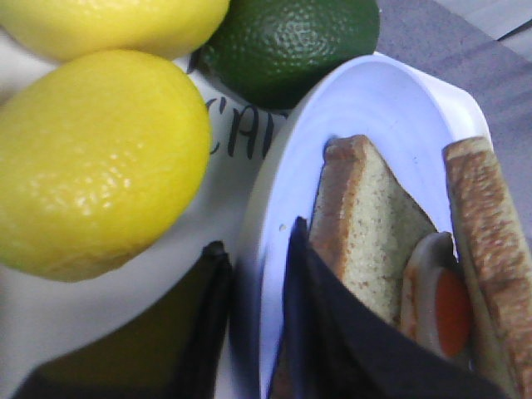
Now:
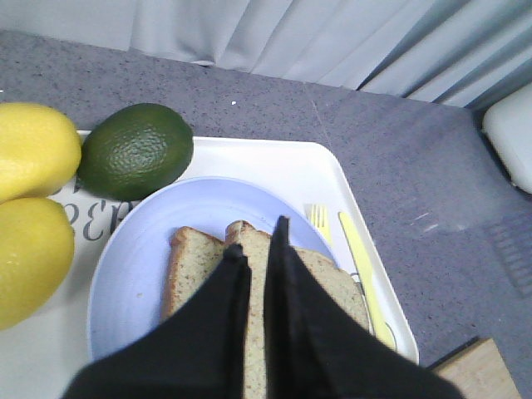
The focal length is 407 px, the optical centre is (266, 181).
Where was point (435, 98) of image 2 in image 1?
out of view
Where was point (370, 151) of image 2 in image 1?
[506, 121]
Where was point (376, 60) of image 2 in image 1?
out of view
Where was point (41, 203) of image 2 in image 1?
[171, 66]
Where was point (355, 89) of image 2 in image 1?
[496, 39]
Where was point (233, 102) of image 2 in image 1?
[381, 10]
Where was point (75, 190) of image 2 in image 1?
[189, 70]
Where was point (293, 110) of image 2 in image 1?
[439, 43]
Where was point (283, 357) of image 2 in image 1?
on the gripper
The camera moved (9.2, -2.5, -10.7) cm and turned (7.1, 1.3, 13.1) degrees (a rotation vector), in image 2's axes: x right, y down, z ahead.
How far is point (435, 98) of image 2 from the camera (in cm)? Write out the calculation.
Same point in image 1: out of view, so can't triangulate
Depth by eye ~ 75.3 cm
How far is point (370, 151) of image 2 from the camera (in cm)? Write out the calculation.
Same point in image 1: (506, 121)
Lens distortion: small
Without the rotation = (506, 121) rotated by (-7.1, -1.3, -13.1) degrees = (476, 122)
Disparity in x = 476 - 370 = 106 px
Pixels from centre = 476 - 266 = 210 px
Depth = (focal length * move right - pixels from centre * move ahead) / disparity = (407 * 9.2 - 210 * (-10.7)) / 106 = (3744.4 - (-2247)) / 106 = 5991.4 / 106 = 56.5 cm
